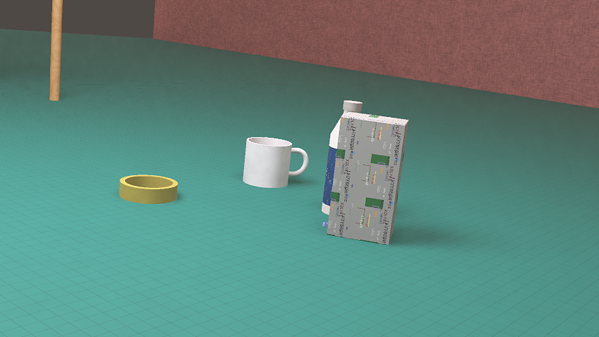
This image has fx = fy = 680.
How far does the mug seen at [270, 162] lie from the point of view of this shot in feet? 4.1 ft.
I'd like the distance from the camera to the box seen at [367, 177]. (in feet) 3.2 ft.
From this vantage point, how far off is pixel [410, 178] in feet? 4.8 ft.
